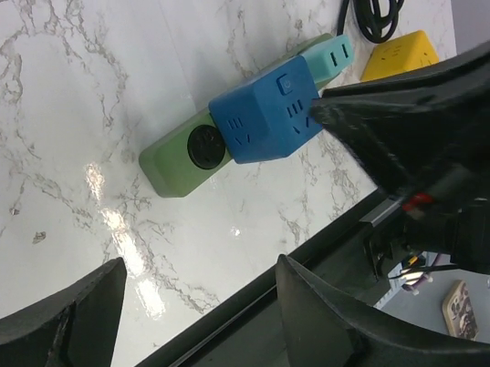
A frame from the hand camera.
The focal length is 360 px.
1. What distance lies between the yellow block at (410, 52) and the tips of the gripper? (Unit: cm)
40.8 centimeters
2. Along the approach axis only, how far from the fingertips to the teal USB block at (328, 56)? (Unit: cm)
21.9 centimeters
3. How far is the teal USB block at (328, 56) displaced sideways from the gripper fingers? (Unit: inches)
right by 4.3 inches
